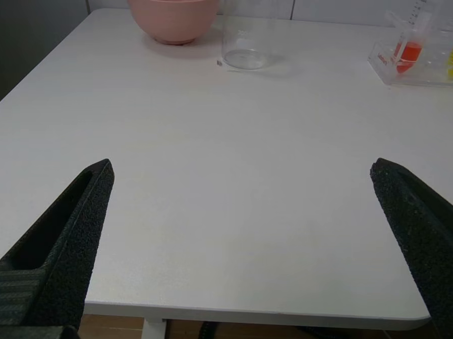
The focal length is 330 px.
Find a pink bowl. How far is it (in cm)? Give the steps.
Position in the image: (175, 20)
Edge pixels: (136, 22), (212, 22)
Size in pixels = 212 - 136 = 76 px
Actual size ~ 11.5 cm
Distance from the camera = focal length * actual size / size in pixels = 330 * 11.5 / 76 = 49.9 cm
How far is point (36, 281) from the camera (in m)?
0.069
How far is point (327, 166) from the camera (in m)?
0.327
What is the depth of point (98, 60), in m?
0.465
